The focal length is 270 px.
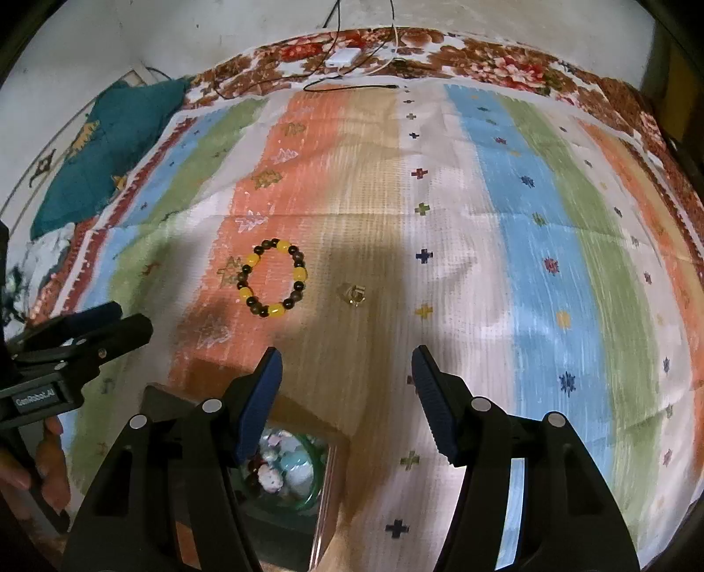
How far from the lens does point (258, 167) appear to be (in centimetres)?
34.8

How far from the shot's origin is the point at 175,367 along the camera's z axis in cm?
21.5

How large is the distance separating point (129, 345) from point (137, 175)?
57.2 cm

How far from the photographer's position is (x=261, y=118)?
43.0 cm

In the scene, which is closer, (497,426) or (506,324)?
(497,426)

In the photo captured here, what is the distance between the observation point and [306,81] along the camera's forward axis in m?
0.513

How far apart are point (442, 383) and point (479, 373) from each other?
0.122 m

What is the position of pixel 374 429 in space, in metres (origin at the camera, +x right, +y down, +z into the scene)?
(0.017, 0.102, 0.177)

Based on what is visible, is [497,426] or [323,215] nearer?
[497,426]

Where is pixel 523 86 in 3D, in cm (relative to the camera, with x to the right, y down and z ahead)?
(44.0, -51.6, 43.4)

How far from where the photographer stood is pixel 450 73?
46.5 centimetres

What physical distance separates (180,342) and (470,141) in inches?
17.37

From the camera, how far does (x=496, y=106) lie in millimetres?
383

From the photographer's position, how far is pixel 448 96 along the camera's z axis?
15.90 inches

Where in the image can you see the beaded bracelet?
(273, 278)

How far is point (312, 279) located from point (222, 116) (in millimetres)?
526

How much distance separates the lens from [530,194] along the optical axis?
26.0 cm

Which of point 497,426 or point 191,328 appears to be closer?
point 497,426
